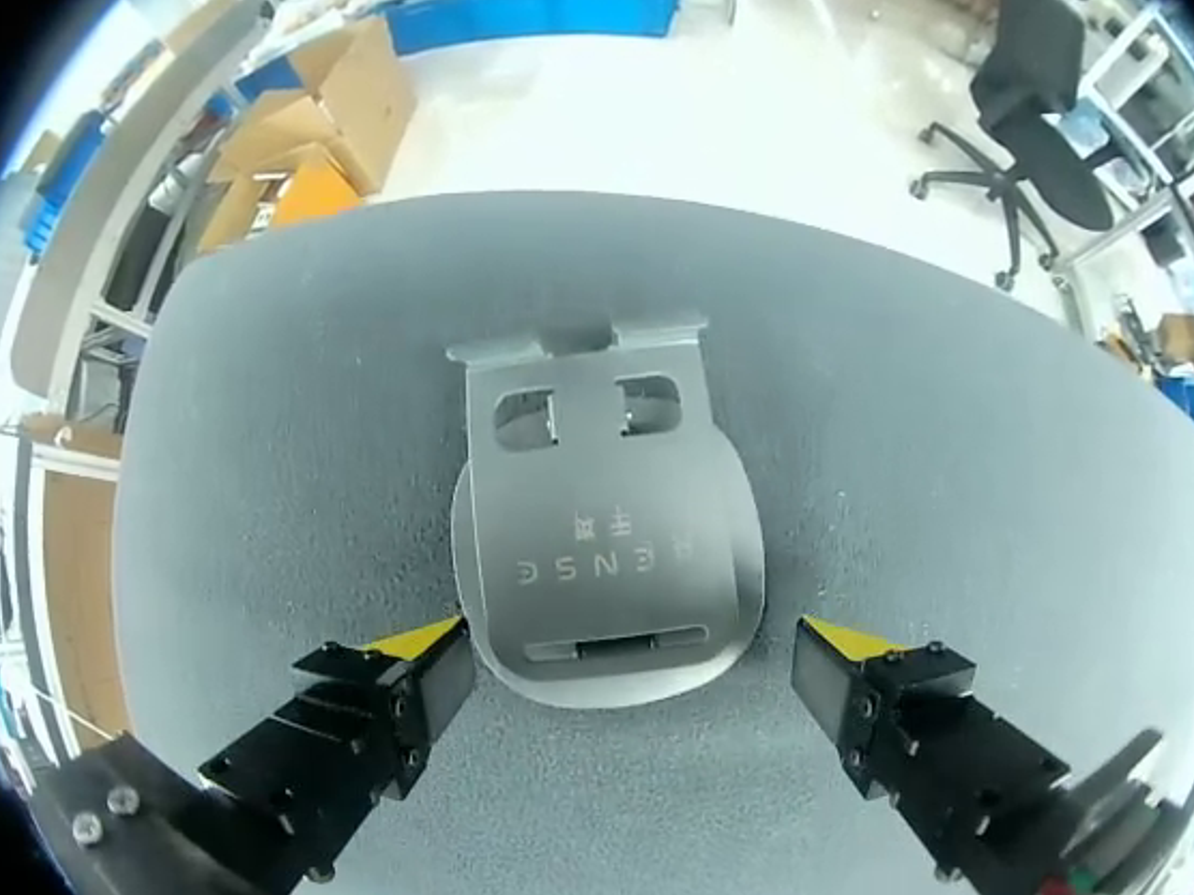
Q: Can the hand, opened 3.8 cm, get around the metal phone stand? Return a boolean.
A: false
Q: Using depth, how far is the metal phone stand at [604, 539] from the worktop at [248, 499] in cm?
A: approx. 13.9 cm
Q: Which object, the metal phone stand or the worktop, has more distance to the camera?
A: the worktop
